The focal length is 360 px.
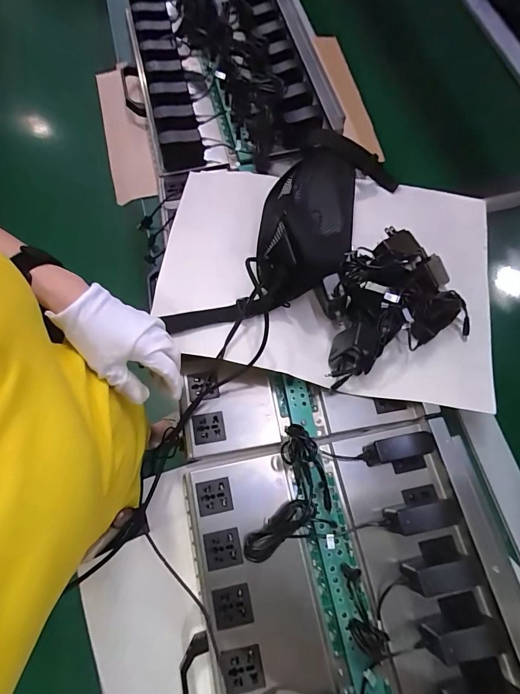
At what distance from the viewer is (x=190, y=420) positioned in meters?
0.489

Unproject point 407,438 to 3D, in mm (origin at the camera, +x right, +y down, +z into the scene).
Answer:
(176, 111, 432)

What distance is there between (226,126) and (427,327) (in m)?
0.515

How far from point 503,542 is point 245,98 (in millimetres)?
805

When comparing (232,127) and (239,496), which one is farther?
(232,127)

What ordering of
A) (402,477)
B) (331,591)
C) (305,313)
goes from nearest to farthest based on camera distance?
(331,591) → (402,477) → (305,313)

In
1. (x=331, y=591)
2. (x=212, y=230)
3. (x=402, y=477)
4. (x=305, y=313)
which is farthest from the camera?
(x=212, y=230)

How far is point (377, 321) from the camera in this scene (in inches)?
18.78

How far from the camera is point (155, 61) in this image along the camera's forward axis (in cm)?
69.3

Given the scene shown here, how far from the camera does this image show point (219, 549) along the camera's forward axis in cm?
41.7

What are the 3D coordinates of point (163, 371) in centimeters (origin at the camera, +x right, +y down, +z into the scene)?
(-10.0, 2.7, 36.7)

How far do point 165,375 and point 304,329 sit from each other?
8.93 inches

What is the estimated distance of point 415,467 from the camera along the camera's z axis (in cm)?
46.3

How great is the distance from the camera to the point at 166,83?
66.0 centimetres

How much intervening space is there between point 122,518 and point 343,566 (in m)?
0.273

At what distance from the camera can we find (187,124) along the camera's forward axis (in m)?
0.635

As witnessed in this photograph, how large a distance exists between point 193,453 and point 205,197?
41.8cm

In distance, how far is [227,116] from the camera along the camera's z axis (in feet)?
2.226

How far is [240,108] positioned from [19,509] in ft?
2.474

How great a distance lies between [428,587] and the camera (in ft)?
1.227

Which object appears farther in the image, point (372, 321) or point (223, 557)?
point (372, 321)

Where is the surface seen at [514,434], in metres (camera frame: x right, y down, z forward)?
(0.535, 0.187, 0.770)

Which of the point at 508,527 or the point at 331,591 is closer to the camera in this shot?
the point at 331,591
